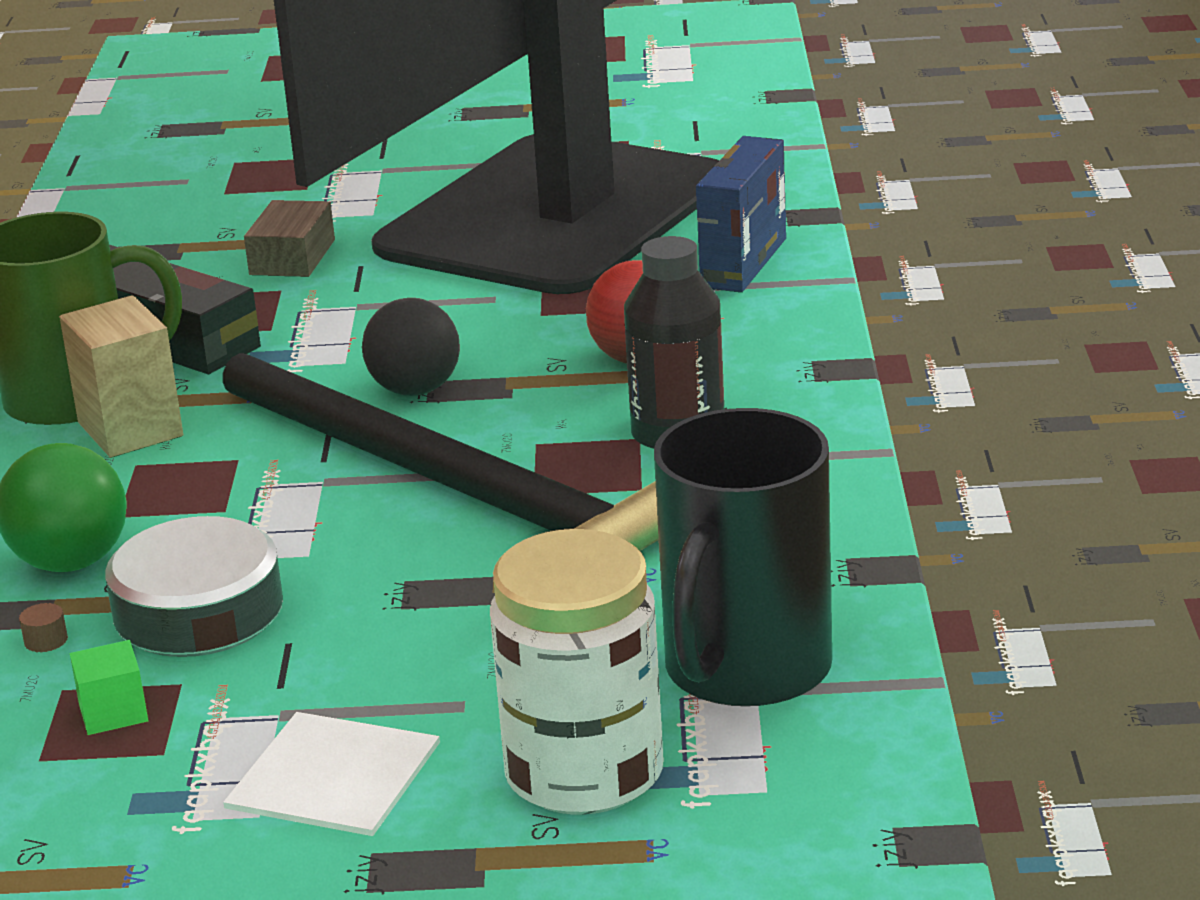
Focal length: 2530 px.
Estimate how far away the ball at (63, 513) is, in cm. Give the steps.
Physical size ≈ 6.5 cm
Endpoints: (63, 443), (63, 571)
Size in pixels = 571 - 443 = 128 px
Distance from the camera = focal length · physical size / size in pixels = 2530 · 6.5 / 128 = 128.5 cm
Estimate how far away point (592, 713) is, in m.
1.076
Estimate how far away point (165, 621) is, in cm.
122.5
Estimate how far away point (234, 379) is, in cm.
146.5
